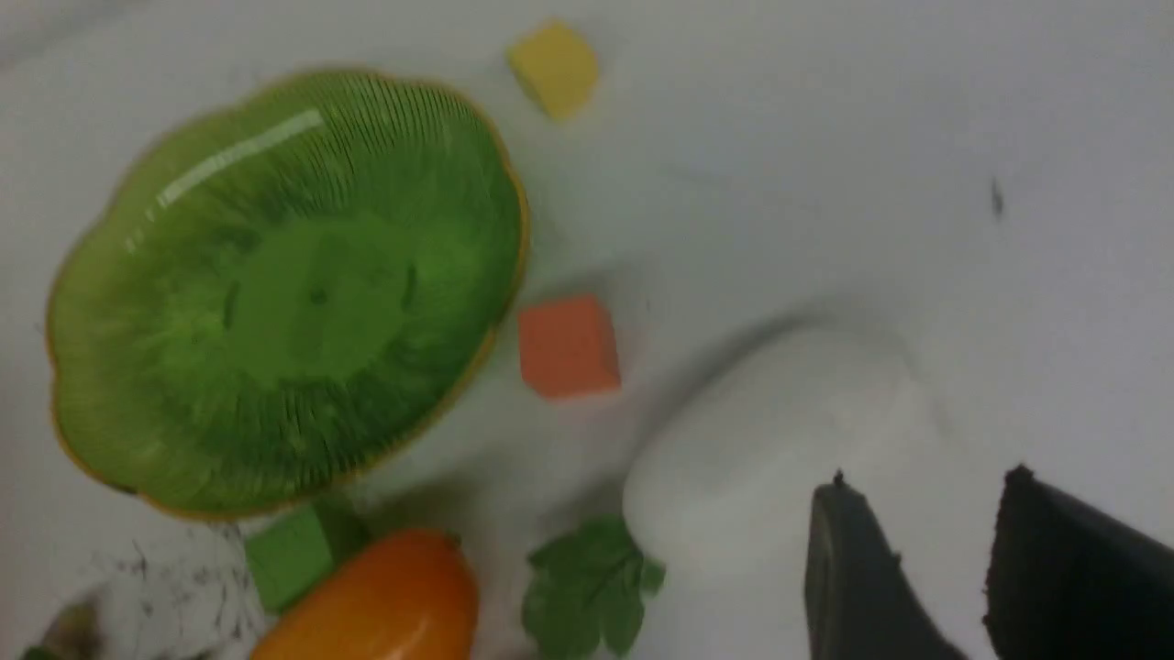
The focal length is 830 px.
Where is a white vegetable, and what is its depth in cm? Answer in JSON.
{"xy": [813, 409], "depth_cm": 31.6}
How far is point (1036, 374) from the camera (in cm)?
33.4
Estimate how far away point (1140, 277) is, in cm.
34.2
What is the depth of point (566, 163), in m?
0.44
